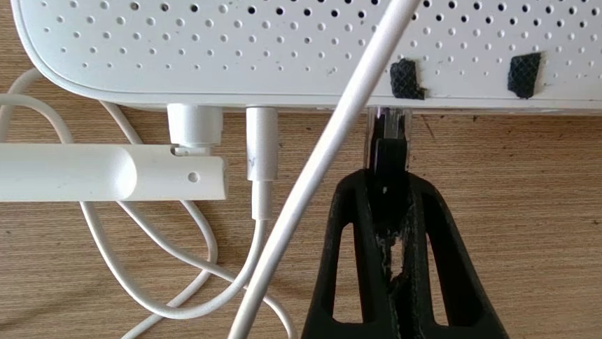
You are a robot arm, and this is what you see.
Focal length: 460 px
farther from viewpoint the surface at [32, 234] vs the surface at [402, 59]	The surface at [32, 234].
nearer of the surface at [52, 31] and the surface at [145, 311]	The surface at [52, 31].
distance the surface at [495, 61] to the surface at [52, 31]	10.3 cm.
range to the surface at [495, 61]	11.2 cm.
the surface at [402, 87] depth estimate	11.2 cm.
d(the surface at [32, 234], the surface at [145, 311])	4.0 cm.
Distance (the surface at [402, 59], the surface at [402, 87])	0.7 cm.
